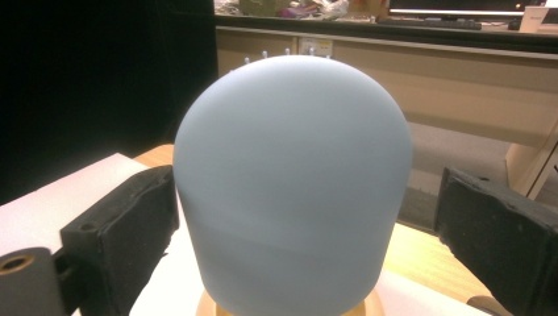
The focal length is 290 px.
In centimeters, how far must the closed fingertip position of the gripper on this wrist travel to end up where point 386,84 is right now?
149.9

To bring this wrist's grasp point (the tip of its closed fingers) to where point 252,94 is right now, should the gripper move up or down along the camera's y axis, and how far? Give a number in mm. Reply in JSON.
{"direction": "up", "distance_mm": 24}

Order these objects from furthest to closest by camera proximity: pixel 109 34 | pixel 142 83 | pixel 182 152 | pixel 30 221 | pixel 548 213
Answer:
pixel 142 83 → pixel 109 34 → pixel 30 221 → pixel 182 152 → pixel 548 213

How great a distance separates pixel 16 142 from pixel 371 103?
1.295 m

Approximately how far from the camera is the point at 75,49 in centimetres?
105.2

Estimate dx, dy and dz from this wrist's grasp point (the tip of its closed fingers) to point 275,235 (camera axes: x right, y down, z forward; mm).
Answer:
(-10, 17, -24)

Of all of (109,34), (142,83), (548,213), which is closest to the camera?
(548,213)

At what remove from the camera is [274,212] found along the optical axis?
0.088 meters

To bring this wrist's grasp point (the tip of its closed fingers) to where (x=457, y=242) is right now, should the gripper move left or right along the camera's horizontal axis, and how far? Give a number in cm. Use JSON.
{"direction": "right", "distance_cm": 4.3}

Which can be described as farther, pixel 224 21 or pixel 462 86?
pixel 462 86

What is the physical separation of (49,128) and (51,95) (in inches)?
4.84

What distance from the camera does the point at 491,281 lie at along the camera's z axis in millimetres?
72

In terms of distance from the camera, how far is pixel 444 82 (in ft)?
4.329

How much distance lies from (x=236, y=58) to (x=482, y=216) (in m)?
1.806

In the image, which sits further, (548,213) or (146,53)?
(146,53)

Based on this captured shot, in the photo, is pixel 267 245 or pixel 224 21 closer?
pixel 267 245

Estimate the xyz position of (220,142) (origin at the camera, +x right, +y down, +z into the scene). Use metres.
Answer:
(-0.016, -0.004, 0.081)

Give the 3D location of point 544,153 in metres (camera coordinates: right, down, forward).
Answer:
(1.175, -0.020, 1.258)

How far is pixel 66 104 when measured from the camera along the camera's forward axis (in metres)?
1.079

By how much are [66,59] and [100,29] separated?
0.174 m

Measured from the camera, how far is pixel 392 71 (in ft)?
4.626

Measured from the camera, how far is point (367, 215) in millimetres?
89

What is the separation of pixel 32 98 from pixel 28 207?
0.856m

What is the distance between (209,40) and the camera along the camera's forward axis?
1.214m

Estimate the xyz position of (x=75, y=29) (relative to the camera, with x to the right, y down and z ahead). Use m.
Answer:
(-0.740, -0.468, 1.035)

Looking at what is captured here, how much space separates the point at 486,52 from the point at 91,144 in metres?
1.694

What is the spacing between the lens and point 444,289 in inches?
11.46
